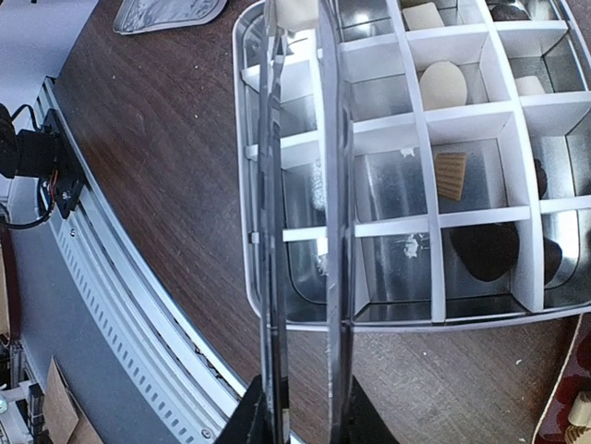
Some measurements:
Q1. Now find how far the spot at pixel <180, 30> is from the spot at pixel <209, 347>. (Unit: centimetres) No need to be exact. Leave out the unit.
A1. 29

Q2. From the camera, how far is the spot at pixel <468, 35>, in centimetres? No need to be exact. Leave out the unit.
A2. 12

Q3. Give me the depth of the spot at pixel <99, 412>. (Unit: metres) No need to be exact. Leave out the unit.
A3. 0.31

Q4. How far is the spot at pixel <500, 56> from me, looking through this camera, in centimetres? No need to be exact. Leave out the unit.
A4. 11

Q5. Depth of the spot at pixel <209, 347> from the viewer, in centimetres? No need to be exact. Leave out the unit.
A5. 23

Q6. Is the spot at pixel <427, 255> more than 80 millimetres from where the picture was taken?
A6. Yes

